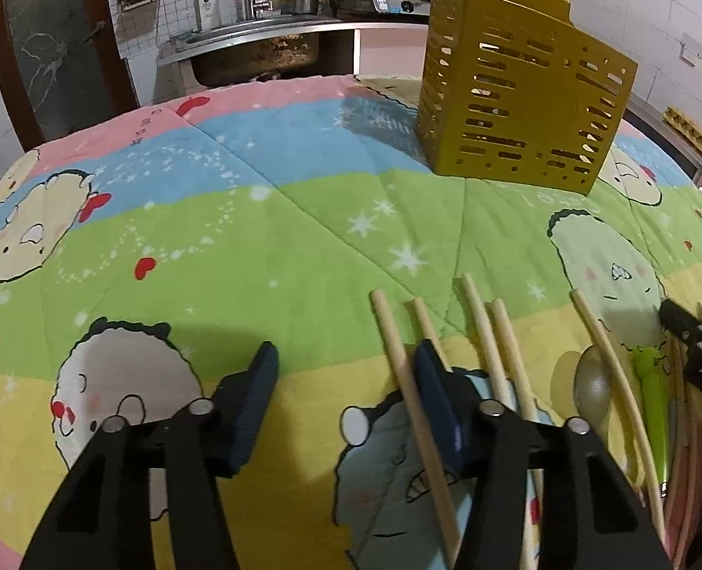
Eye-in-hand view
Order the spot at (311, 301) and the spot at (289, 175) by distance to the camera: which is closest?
the spot at (311, 301)
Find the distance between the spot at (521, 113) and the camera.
15.8cm
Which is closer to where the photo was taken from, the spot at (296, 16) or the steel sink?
the steel sink
